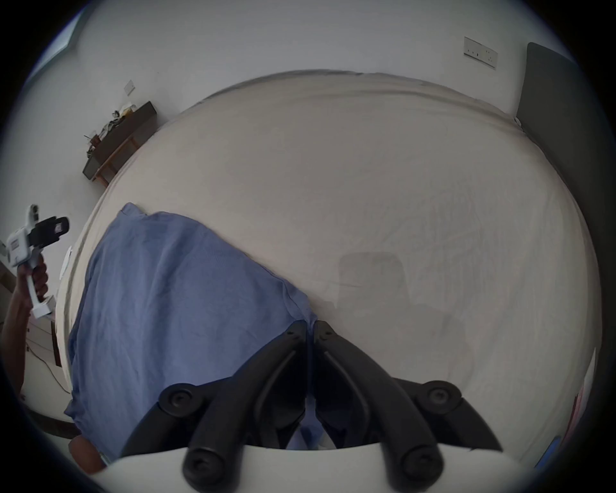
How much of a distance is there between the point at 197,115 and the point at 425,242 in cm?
90.4

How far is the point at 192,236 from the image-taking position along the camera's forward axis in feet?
0.609

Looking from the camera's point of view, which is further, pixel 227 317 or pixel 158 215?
pixel 158 215

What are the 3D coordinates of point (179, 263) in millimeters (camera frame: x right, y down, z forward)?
(-143, 19, 171)

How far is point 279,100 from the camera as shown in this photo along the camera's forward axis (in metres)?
0.386

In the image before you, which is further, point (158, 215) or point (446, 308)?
point (158, 215)

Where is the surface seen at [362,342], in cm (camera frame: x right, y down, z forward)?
(3.8, 6.7, 11.2)

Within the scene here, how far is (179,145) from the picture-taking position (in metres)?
0.381

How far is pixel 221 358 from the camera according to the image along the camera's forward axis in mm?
115

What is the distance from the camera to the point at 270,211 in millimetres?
184

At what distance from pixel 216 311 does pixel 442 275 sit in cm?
19.1

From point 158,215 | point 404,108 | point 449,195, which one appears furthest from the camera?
point 404,108

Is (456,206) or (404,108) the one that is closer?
(456,206)

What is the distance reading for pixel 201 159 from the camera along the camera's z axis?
28.8 cm

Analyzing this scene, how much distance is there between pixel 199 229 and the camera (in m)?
0.189

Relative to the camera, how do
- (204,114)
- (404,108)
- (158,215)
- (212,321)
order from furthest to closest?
(204,114), (404,108), (158,215), (212,321)

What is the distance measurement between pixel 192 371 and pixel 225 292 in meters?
0.081

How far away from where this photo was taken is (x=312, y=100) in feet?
1.119

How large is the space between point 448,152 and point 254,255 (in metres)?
0.294

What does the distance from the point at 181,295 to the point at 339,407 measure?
0.171 m

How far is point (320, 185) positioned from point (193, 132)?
1.661ft

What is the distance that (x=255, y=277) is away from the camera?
14.9 cm

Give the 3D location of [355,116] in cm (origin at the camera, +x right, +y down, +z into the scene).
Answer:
(8.6, -23.2, 26.6)
